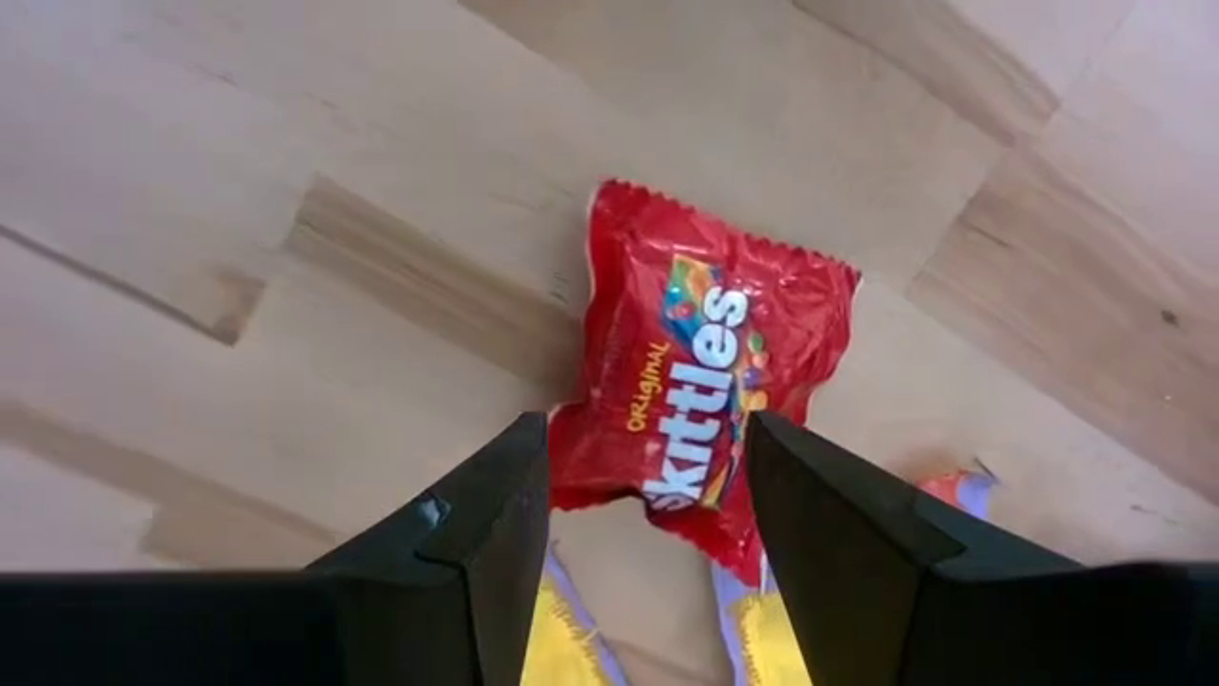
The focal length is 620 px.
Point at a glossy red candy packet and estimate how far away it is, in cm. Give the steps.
Position in the image: (696, 389)
Edge pixels: (638, 496), (735, 229)
Size in the image = sqrt((735 - 638)^2 + (496 - 229)^2) = 284 px
Physical size ≈ 6.1 cm
Depth = focal length * physical size / size in the image = 620 * 6.1 / 284 = 13.3 cm
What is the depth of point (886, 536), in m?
0.07
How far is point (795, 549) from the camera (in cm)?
8.7
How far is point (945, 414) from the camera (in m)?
0.16
